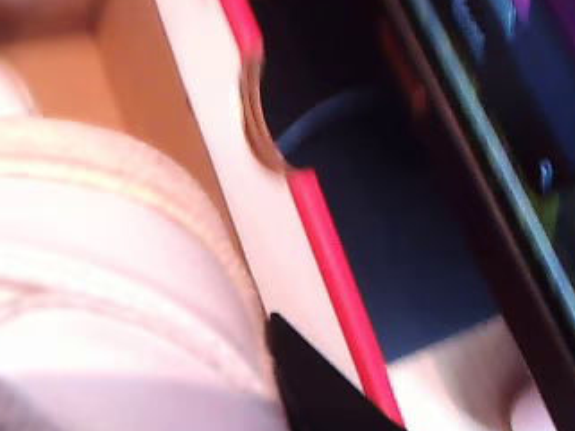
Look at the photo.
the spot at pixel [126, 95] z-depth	323 mm.
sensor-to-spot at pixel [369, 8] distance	273 mm.
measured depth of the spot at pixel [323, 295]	227 mm.
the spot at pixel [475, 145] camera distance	252 mm.
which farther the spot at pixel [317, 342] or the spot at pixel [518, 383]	The spot at pixel [518, 383].
